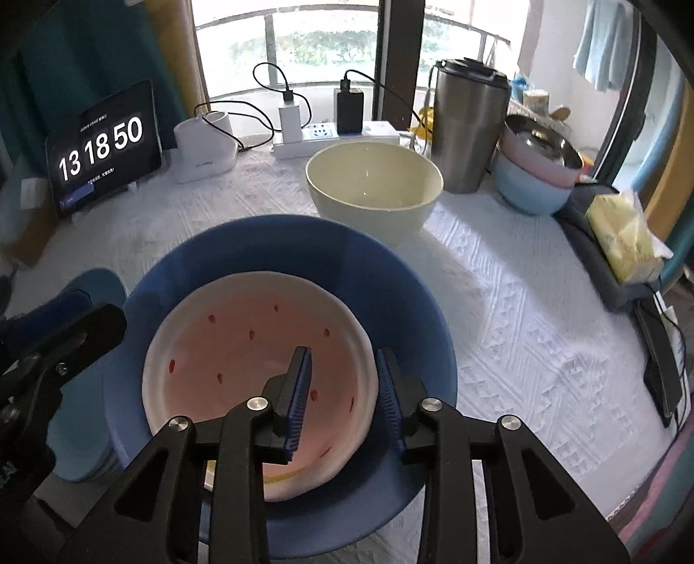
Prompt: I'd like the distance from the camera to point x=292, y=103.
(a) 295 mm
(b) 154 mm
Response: a

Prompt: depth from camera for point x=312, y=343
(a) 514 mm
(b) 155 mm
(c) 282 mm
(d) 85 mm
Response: b

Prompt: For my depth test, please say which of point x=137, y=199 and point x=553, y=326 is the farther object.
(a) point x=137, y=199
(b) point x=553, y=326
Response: a

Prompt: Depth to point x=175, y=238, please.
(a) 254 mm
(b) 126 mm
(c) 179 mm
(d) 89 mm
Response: a

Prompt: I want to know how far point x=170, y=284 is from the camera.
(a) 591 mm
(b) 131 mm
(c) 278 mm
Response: b

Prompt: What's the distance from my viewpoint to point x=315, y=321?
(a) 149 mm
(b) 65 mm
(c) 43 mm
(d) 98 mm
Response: a

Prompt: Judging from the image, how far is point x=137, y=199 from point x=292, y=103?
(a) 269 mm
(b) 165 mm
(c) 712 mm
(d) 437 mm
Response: a

